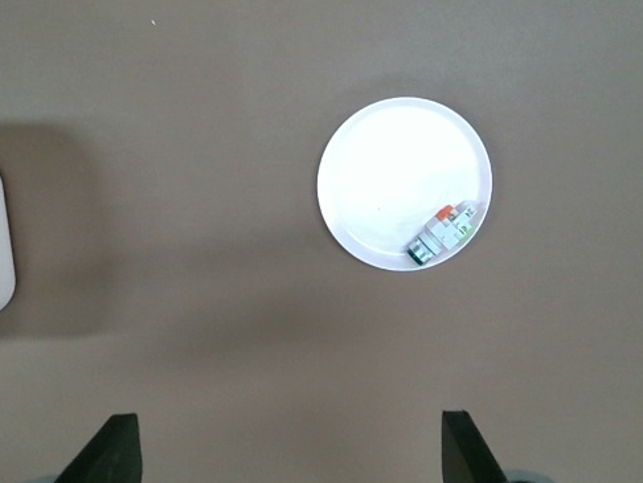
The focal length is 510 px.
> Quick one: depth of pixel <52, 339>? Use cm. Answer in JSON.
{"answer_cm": 62.4}
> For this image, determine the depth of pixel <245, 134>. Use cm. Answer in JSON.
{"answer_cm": 56.0}
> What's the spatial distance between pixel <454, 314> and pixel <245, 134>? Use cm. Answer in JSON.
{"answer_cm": 30.9}
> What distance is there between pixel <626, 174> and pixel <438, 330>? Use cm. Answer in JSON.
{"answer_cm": 26.3}
